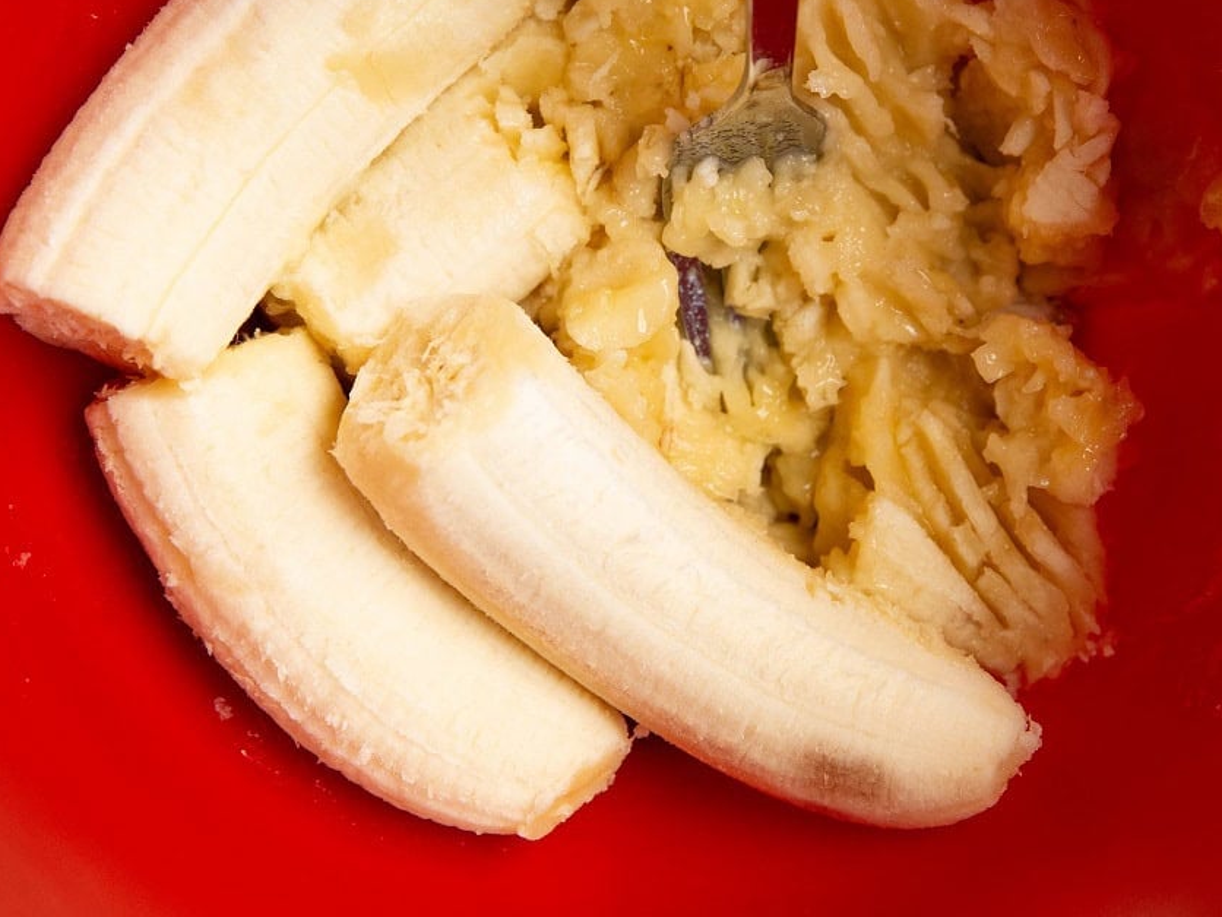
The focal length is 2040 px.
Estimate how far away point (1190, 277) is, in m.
0.29
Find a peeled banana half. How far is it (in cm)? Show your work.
Position in the image: (661, 582)
Edges: (360, 372), (981, 809)
Size in the image = √((981 - 360)² + (809 - 372)²) = 759 px
Physical size ≈ 10.0 cm
Distance from the camera = focal length × physical size / size in the image = 2040 × 10.0 / 759 = 26.9 cm
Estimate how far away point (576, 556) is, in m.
0.27
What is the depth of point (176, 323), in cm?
26.0
